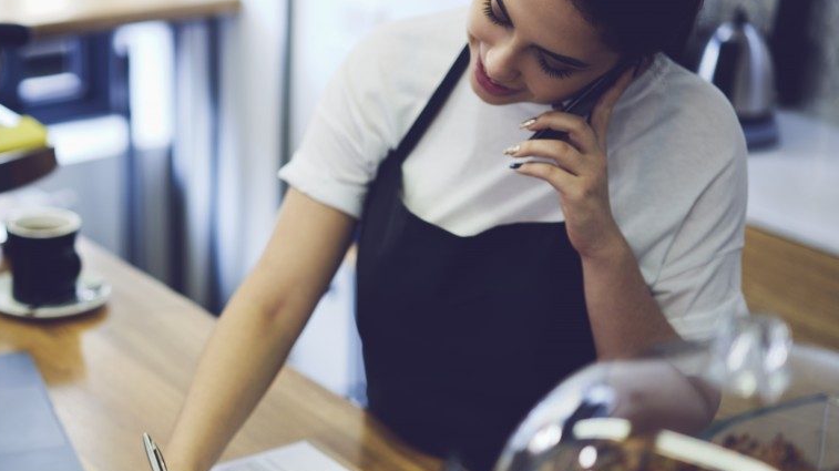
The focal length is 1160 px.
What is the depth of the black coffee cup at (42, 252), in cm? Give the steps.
Endpoints: (42, 208), (42, 307)
Real span: about 13.0 cm
Span in pixels = 307 - 208 = 99 px
Distance from the camera = focal length * real span / span in pixels = 1160 * 13.0 / 99 = 152.3 cm
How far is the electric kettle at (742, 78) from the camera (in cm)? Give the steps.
Endpoints: (709, 37), (779, 141)
Real span: about 22.0 cm
Span in pixels = sqrt((779 - 709)^2 + (141 - 37)^2) = 125 px
Distance from the camera = focal length * real span / span in pixels = 1160 * 22.0 / 125 = 204.2 cm
